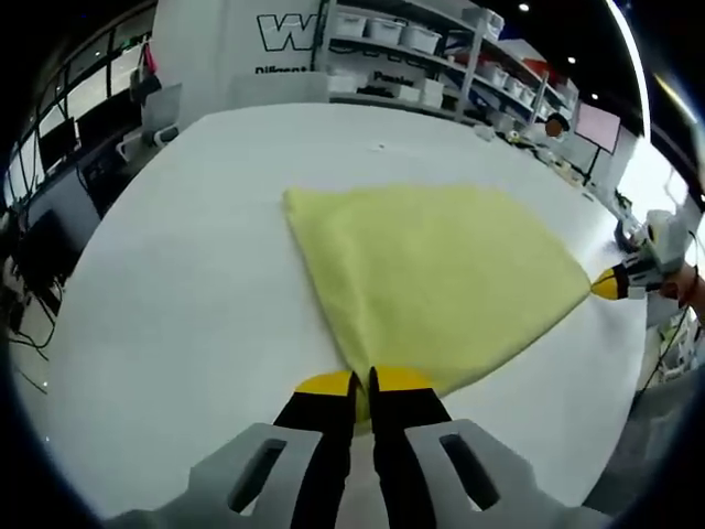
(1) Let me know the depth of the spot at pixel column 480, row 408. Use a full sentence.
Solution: The spot at pixel column 480, row 408 appears at a camera distance of 11.3 centimetres.
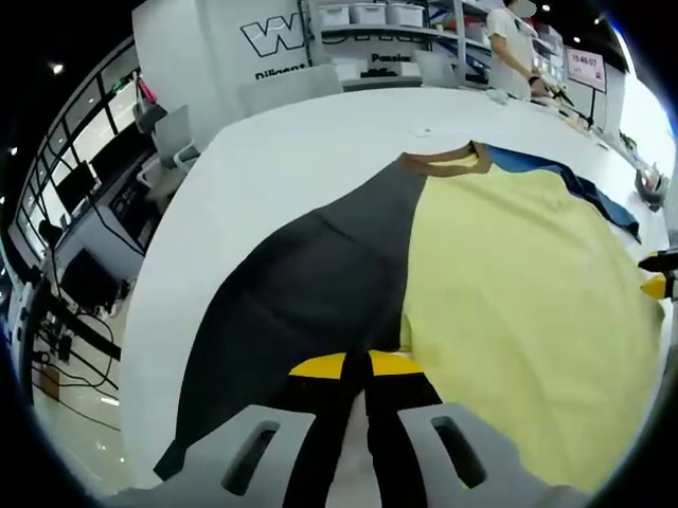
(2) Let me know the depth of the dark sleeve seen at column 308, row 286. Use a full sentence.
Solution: The dark sleeve seen at column 308, row 286 appears at a camera distance of 15.2 centimetres.
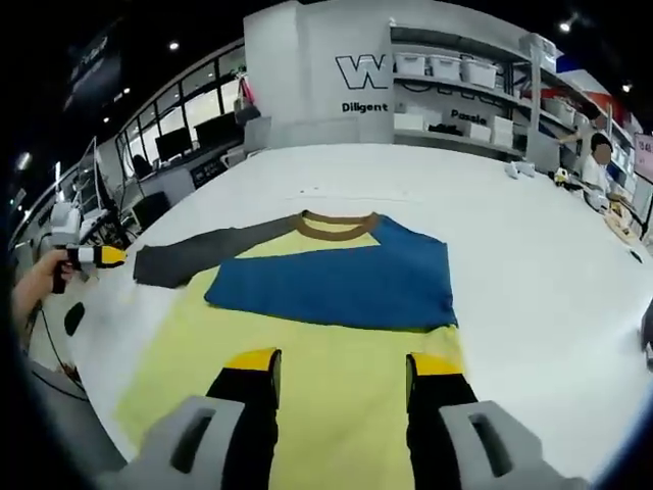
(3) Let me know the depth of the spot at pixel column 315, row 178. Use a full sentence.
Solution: The spot at pixel column 315, row 178 appears at a camera distance of 54.5 centimetres.
